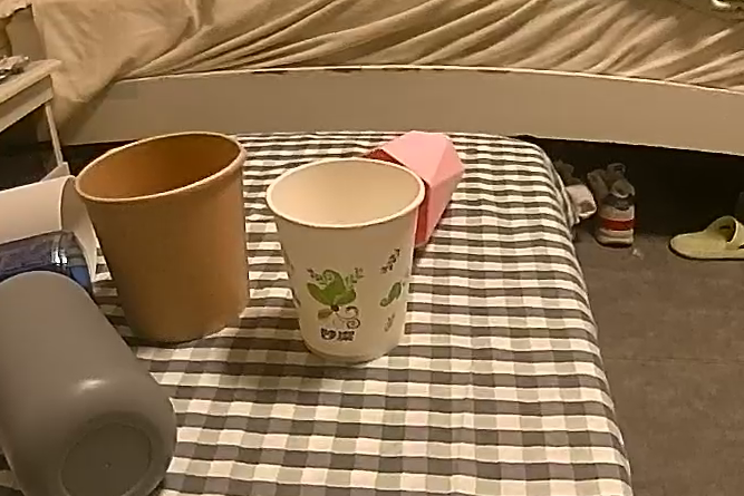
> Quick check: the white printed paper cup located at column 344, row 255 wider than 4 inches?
no
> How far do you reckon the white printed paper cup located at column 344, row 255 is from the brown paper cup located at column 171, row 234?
approx. 3.4 inches
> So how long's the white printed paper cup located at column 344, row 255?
approx. 3.9 inches
